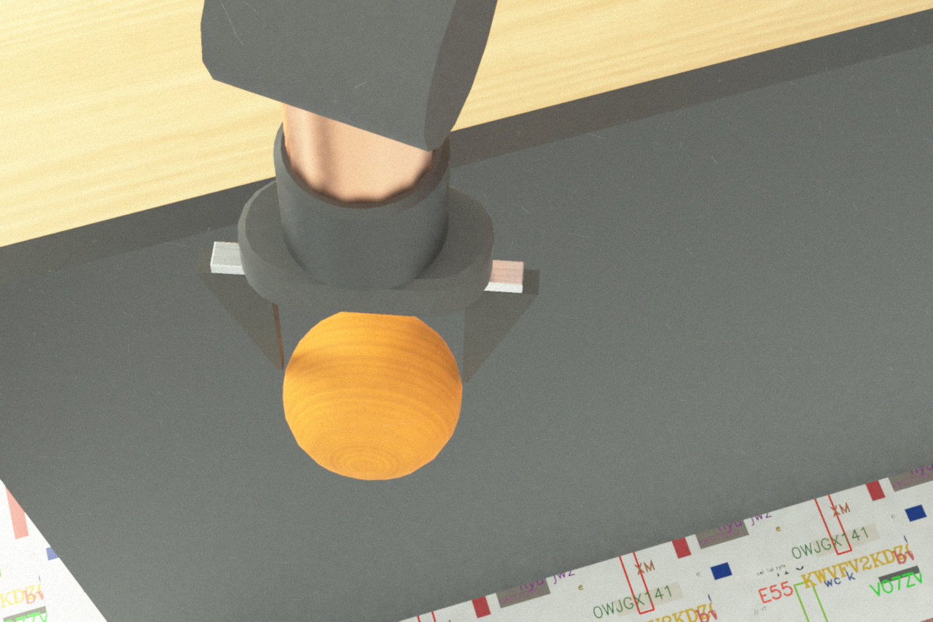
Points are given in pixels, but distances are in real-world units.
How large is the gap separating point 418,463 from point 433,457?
0.010m

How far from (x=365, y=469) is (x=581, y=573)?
0.822 m

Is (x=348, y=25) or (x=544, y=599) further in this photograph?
(x=544, y=599)

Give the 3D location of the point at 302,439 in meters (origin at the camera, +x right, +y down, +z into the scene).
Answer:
(-0.074, 0.058, 0.738)

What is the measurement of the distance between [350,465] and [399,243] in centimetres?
15.5

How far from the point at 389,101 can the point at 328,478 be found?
624mm

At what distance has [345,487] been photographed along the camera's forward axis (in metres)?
1.146

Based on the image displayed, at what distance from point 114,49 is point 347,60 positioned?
1.710 ft

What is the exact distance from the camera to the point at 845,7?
1022mm

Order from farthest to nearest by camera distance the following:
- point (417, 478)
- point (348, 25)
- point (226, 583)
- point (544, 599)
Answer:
point (544, 599) → point (226, 583) → point (417, 478) → point (348, 25)

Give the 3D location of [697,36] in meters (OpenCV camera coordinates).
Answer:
(0.142, -0.169, 1.012)

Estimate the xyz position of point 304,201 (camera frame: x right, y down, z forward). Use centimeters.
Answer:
(-5.9, -4.0, 59.9)

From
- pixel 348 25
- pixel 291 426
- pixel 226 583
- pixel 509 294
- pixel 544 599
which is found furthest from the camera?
pixel 544 599

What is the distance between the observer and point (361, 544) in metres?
1.271

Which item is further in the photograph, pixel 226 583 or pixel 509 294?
pixel 226 583

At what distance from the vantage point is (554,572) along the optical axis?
1516mm

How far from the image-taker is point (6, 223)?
3.129ft

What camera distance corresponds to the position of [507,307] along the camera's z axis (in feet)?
2.254

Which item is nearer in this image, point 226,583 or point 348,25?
point 348,25

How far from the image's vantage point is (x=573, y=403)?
113.3 cm

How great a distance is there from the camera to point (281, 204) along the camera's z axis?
2.040 feet

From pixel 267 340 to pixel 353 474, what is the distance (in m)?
0.074

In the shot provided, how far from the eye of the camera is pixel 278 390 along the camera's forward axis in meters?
0.965
